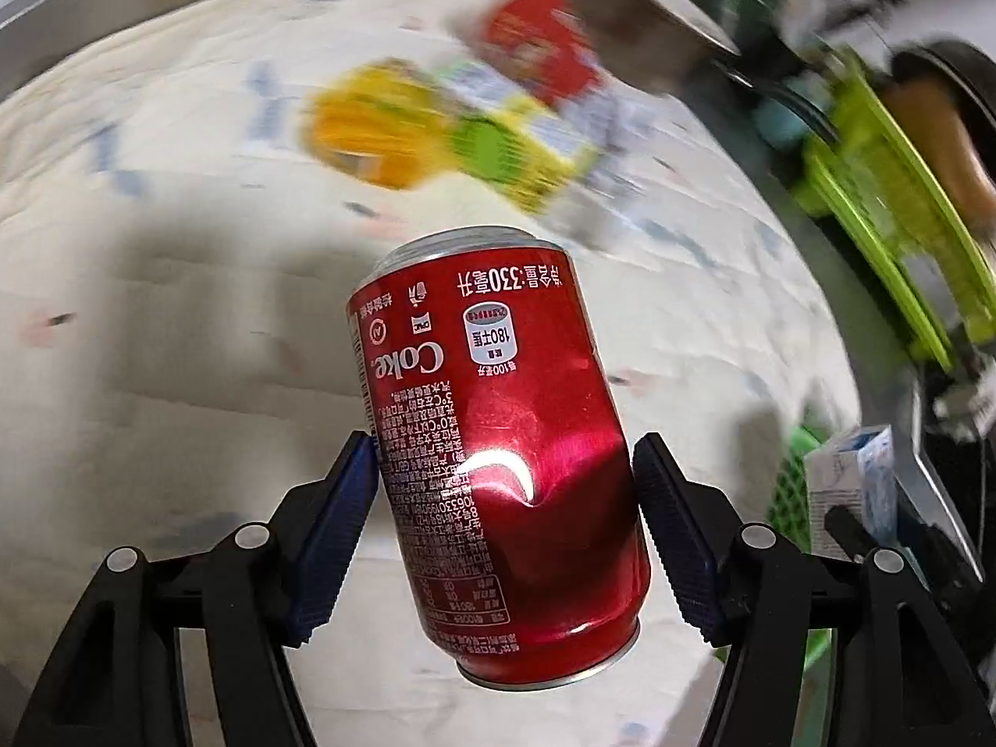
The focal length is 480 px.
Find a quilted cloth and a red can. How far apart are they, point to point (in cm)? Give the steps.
Quilted cloth: at (118, 275), depth ≈ 18.6 cm
Red can: at (491, 410), depth ≈ 9.8 cm
Offset across the image ≈ 19.9 cm
Depth offset = 18.6 − 9.8 = 8.8 cm
Distance = √(offset across the image² + depth offset²) = √(19.9² + 8.8²) = 21.8 cm
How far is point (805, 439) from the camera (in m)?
0.344
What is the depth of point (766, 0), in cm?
46.1
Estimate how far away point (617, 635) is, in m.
0.093
